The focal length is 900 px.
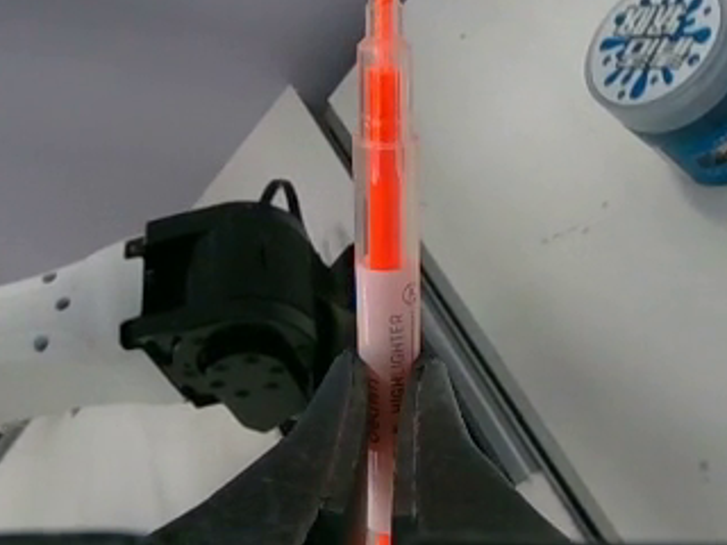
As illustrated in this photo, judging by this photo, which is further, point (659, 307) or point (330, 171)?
point (330, 171)

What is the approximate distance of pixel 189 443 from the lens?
60.9 centimetres

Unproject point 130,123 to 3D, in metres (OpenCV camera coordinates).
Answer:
(-0.171, -0.110, 0.670)

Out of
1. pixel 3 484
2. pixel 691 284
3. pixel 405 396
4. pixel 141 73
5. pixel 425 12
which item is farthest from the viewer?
pixel 3 484

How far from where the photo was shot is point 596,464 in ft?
1.219

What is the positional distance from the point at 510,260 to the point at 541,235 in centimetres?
2.2

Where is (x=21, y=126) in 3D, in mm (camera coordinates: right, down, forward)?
(-241, -104, 646)

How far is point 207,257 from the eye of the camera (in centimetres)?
38.7

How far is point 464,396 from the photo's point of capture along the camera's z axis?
42.2 cm

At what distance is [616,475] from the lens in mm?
362

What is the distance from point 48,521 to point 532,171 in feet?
1.601

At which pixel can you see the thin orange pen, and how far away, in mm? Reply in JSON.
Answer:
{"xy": [382, 180], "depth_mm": 131}

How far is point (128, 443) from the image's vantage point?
2.195 feet

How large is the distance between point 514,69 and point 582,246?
137mm

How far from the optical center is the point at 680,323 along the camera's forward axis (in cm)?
36.6

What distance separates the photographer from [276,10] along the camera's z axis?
649mm

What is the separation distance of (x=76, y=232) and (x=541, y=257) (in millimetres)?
412

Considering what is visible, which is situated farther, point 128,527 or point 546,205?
point 128,527
